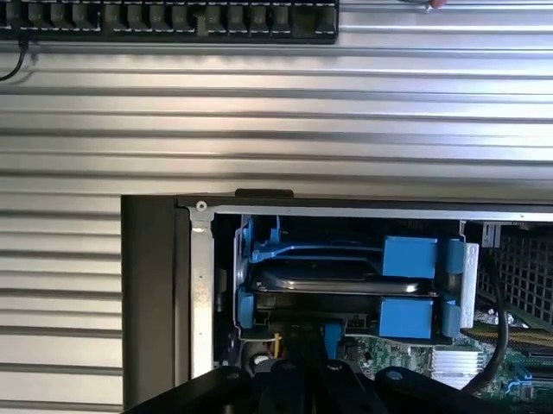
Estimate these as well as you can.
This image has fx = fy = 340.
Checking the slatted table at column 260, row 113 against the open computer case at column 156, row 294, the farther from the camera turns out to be the slatted table.
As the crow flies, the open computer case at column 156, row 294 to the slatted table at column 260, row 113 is 0.22 m.
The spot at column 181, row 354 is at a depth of 0.17 m.
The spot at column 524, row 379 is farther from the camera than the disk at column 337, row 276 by 0.11 m.
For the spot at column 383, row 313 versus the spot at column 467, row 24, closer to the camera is the spot at column 383, row 313.
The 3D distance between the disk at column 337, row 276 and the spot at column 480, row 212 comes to 0.08 m.
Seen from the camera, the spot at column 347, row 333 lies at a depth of 0.19 m.
